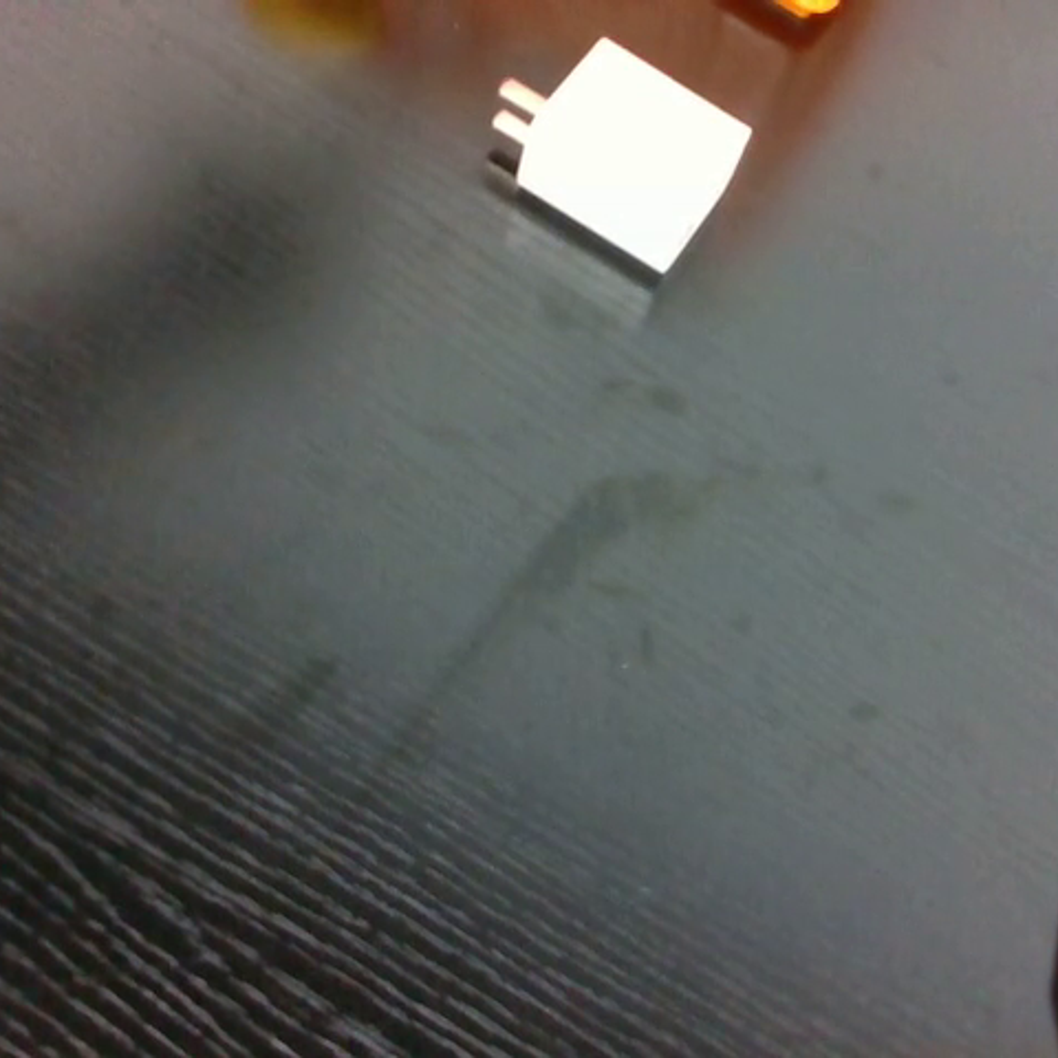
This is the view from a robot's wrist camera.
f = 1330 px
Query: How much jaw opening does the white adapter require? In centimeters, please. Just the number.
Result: 7.1
